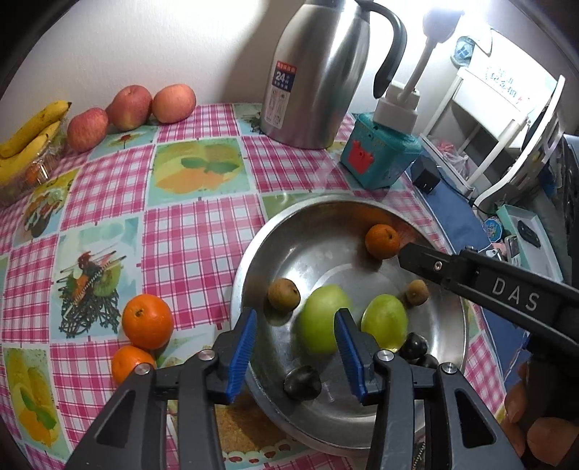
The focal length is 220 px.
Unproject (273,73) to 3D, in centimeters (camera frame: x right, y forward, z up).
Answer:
(-2.7, 22.3, 24.2)

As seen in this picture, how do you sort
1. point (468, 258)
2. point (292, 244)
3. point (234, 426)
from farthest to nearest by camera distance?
point (292, 244), point (234, 426), point (468, 258)

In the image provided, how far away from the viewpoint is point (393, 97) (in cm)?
18.1

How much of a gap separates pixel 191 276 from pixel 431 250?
18.1cm

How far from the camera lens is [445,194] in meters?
0.36

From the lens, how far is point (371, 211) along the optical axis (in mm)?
223

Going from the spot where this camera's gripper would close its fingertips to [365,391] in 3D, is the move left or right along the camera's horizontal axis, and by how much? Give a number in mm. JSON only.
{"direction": "right", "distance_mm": 24}

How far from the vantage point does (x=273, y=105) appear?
0.841 feet

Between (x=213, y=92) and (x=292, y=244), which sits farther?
(x=213, y=92)

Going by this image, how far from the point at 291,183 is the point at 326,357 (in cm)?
19.1

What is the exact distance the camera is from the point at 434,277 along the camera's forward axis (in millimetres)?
112

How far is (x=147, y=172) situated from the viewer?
0.21m

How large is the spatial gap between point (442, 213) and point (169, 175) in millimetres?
413

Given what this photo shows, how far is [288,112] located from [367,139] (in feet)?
0.36

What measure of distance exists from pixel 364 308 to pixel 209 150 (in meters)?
0.26

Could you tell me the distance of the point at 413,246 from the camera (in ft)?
0.44

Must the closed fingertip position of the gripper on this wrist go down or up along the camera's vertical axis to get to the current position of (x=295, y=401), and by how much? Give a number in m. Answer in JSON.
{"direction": "down", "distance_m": 0.072}

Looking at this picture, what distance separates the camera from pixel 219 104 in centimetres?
32.3

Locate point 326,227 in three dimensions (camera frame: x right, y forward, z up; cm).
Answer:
(3.3, 21.7, 2.7)

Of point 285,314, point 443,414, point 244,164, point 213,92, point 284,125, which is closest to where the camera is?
point 443,414

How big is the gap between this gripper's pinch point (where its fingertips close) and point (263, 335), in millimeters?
42

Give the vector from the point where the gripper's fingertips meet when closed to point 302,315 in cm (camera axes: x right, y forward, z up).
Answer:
(0.7, 3.2, -1.0)

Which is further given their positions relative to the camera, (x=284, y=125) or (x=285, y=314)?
(x=284, y=125)

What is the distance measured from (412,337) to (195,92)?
0.48 meters

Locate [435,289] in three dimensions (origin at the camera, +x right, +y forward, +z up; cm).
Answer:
(16.2, 21.5, -4.0)

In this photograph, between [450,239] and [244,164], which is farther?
[450,239]

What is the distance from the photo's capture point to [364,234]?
232 mm
